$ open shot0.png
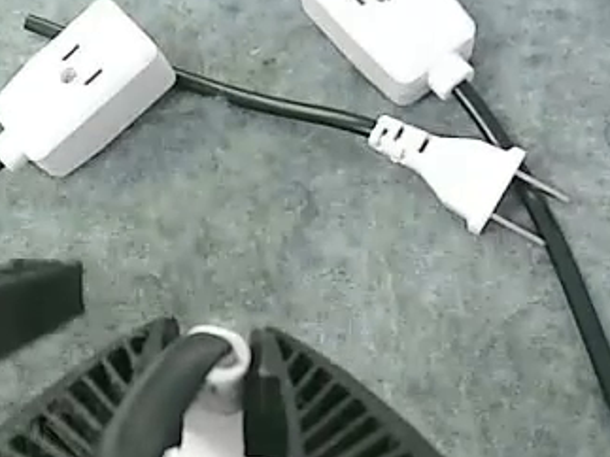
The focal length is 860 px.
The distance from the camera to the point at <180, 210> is 247 millimeters.
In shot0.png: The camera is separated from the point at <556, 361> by 217 millimeters.
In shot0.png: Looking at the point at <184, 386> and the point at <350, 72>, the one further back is the point at <350, 72>.
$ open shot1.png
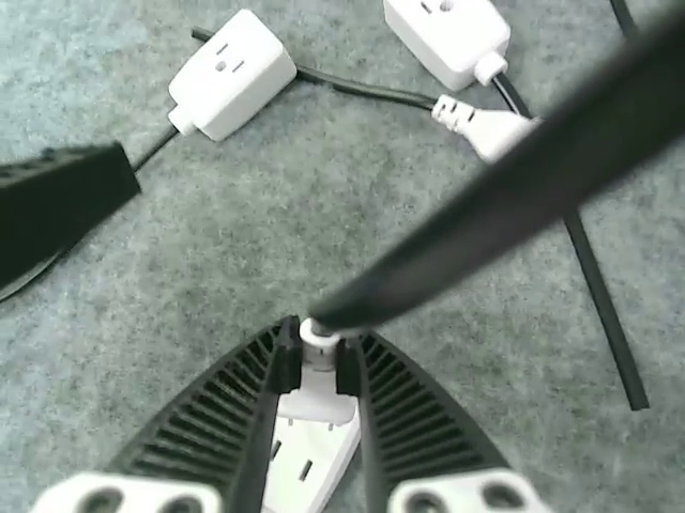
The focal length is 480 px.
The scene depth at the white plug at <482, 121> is 180 millimeters.
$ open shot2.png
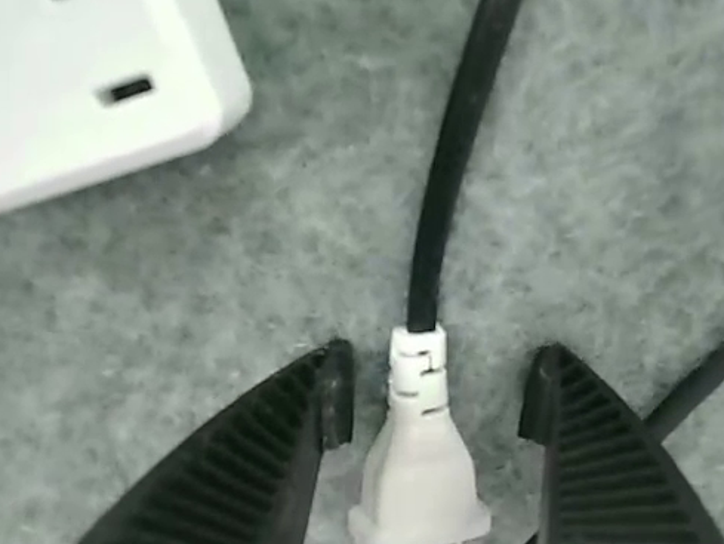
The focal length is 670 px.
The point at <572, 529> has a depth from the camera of 84 millimeters.
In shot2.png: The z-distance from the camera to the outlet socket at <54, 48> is 86 millimeters.
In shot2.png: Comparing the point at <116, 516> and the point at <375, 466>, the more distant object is the point at <375, 466>.
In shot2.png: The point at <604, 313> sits 130 millimeters from the camera.
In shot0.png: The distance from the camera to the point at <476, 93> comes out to 244 millimeters.
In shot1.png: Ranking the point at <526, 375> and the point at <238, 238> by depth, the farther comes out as the point at <238, 238>.
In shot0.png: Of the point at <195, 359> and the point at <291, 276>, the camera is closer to the point at <195, 359>.
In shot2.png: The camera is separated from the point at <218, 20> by 95 millimeters.
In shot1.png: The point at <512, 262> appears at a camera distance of 179 millimeters.
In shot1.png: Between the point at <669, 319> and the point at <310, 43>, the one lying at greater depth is the point at <310, 43>.
